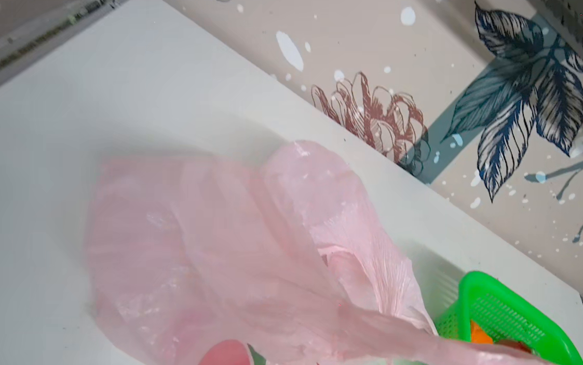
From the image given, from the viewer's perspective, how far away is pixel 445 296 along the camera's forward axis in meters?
0.538

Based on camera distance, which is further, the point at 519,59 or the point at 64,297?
the point at 519,59

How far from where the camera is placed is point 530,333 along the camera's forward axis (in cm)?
47.3

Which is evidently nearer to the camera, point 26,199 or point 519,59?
point 26,199

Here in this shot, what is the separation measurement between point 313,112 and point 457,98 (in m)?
0.258

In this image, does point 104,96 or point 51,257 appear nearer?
point 51,257

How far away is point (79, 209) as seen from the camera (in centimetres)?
36.6

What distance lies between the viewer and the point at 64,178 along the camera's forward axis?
0.378 m

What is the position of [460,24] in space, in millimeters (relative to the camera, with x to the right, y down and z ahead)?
(265, -227, 538)

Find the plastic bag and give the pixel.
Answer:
[198,252]

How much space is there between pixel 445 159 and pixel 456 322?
0.358 metres

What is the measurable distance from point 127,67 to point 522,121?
630 mm

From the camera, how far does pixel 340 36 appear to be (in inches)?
23.39

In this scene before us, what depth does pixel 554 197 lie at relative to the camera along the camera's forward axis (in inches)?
26.21

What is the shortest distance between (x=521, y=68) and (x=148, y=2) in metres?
0.594

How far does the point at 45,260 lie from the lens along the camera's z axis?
32.8 centimetres

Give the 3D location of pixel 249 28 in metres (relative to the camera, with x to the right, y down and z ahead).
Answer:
(-0.062, -0.232, 0.622)

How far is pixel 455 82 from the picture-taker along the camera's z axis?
58.9 cm
